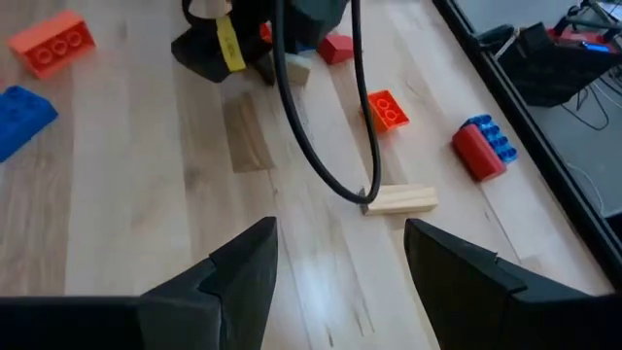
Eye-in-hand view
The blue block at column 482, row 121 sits 326 mm from the gripper's fingertips.
